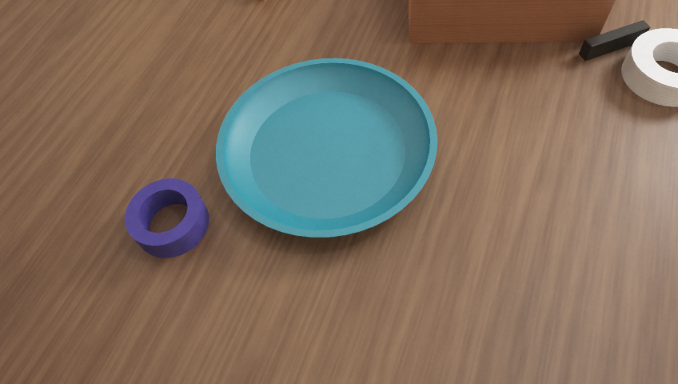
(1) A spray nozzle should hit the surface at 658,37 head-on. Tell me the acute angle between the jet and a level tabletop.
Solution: 90°
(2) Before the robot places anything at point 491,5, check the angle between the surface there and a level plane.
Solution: 90°
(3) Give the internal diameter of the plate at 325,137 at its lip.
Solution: 14.3 centimetres
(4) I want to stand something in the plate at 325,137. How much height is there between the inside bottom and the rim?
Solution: 1.4 centimetres
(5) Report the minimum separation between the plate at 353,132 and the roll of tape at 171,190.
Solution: 1.7 centimetres
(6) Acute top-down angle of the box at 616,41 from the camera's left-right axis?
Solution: 20°
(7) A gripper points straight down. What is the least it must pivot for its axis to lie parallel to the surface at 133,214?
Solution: 90°
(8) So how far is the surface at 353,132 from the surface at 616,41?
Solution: 21.5 centimetres
